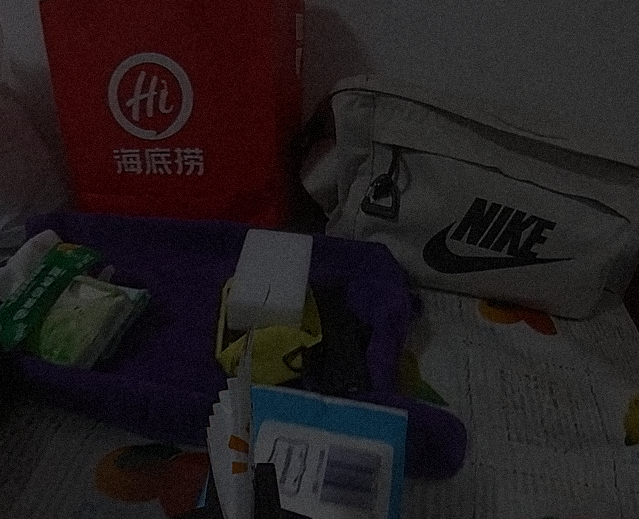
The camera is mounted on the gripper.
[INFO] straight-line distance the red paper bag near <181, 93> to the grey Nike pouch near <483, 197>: 10.7 inches
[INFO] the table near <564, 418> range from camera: 11.8 inches
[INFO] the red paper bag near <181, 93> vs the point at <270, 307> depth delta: 3.3 inches
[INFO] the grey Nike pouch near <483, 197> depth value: 14.6 inches
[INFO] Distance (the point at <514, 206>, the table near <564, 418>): 7.0 inches
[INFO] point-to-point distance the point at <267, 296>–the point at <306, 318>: 1.6 inches
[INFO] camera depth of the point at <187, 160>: 15.9 inches
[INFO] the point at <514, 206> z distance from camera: 14.5 inches
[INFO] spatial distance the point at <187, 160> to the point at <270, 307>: 7.5 inches
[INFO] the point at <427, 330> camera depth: 14.5 inches
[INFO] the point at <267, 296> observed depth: 11.5 inches
